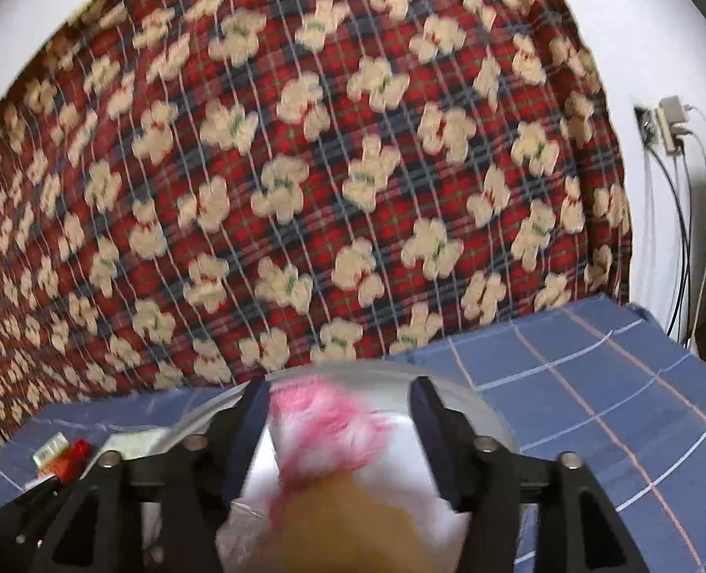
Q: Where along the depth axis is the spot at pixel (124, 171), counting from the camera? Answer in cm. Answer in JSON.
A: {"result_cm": 29.9}
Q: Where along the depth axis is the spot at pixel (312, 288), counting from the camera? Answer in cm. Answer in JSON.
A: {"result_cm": 38.0}
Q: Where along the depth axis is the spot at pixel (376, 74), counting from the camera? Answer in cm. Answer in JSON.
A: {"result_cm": 30.6}
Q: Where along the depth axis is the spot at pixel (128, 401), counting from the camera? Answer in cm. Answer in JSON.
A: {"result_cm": 40.0}
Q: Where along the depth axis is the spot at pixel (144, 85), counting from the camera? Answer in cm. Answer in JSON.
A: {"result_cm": 26.9}
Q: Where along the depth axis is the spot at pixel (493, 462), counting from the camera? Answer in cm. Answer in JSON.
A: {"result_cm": 6.8}
